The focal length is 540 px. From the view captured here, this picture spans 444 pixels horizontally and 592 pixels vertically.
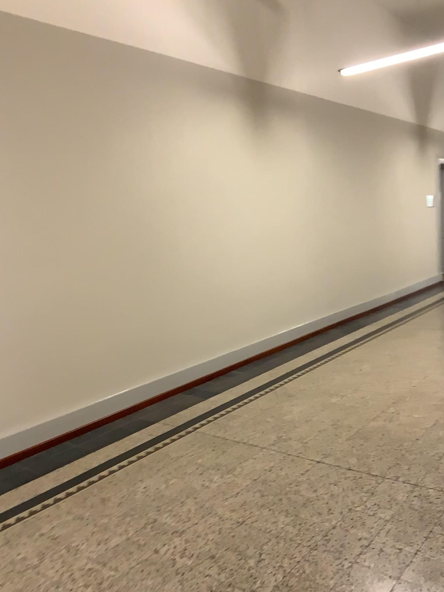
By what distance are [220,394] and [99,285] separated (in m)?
1.43

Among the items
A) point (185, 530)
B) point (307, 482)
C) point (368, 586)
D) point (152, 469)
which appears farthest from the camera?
point (152, 469)

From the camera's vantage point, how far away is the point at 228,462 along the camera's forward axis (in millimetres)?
3415

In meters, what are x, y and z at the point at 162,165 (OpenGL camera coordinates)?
(-0.52, 1.15, -4.82)

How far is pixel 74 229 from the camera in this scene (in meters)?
4.09

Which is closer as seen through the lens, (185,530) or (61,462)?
(185,530)

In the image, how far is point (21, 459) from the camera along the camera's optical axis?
3.67m

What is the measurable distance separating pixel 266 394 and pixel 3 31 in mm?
3364

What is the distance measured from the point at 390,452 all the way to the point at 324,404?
1005 mm

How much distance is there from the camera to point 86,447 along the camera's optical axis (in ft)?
12.5

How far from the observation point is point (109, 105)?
4.34m

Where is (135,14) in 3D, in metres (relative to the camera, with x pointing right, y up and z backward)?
(-0.72, 2.35, -4.53)

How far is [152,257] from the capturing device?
187 inches

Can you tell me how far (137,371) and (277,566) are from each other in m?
2.52

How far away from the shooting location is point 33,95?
380cm

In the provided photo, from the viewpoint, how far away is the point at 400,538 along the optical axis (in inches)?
96.9

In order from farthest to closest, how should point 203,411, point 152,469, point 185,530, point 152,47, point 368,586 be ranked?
point 152,47 → point 203,411 → point 152,469 → point 185,530 → point 368,586

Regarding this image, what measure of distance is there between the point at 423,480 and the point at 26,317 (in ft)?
8.97

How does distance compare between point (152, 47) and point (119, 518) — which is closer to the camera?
point (119, 518)

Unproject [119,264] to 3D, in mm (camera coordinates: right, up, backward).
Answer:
(-837, 254, -4446)

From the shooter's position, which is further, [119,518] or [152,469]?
[152,469]

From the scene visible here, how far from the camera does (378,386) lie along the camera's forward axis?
4642 mm

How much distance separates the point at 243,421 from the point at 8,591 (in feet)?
6.84
